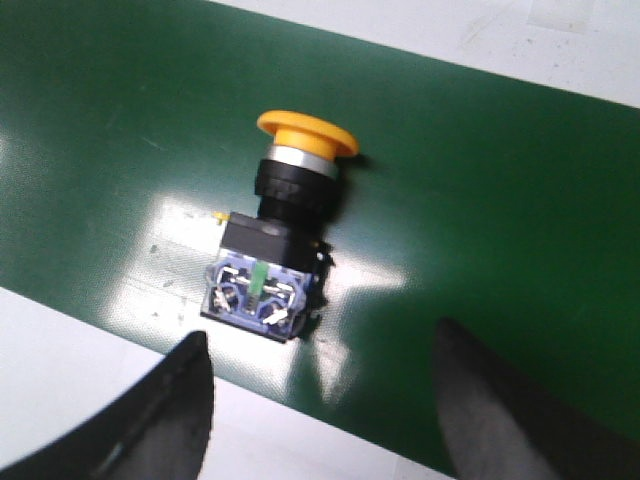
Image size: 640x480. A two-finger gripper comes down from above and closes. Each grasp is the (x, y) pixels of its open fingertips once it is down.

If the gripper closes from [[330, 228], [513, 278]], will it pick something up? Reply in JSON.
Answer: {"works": false, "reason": "finger_hits_object"}

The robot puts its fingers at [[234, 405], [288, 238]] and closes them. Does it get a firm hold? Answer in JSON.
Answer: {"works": false, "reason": "finger_hits_object"}

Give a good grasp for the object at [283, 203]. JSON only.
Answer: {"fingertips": [[224, 214], [357, 251]]}

